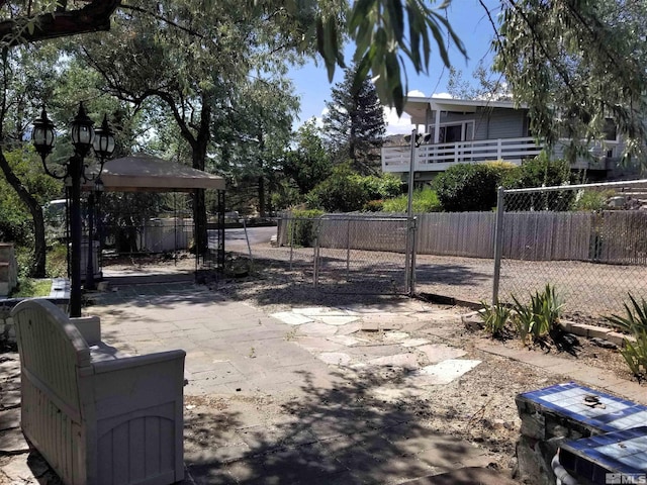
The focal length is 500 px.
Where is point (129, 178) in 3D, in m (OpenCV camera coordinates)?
(-4.04, -1.34, 10.39)

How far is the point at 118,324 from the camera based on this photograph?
7258mm

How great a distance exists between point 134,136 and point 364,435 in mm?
17169

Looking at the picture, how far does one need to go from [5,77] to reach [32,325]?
10.9 meters

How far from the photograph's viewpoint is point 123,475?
105 inches

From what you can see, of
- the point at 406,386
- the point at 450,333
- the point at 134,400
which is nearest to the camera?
the point at 134,400

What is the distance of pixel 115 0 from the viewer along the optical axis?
12.8ft

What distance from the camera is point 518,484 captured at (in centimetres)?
291

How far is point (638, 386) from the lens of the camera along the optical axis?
4.40 metres

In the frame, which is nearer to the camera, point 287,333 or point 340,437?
point 340,437

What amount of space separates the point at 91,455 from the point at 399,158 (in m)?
25.1

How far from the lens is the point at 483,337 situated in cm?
618

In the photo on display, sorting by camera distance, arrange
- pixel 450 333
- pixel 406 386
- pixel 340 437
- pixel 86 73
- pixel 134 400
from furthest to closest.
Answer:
pixel 86 73 → pixel 450 333 → pixel 406 386 → pixel 340 437 → pixel 134 400

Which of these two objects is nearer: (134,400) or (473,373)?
(134,400)

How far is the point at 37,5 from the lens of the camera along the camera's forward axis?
18.0 feet

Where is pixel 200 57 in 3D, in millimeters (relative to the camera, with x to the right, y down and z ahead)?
(-1685, -2545, 6824)

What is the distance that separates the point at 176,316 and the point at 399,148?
21216 millimetres

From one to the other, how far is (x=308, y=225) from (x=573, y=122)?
14719 mm

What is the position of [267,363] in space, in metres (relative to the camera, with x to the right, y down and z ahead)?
(-0.61, 1.31, 5.38)

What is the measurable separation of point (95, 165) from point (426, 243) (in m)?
11.0

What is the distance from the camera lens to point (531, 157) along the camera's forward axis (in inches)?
809

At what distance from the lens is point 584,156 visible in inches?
211

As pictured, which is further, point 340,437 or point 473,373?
point 473,373
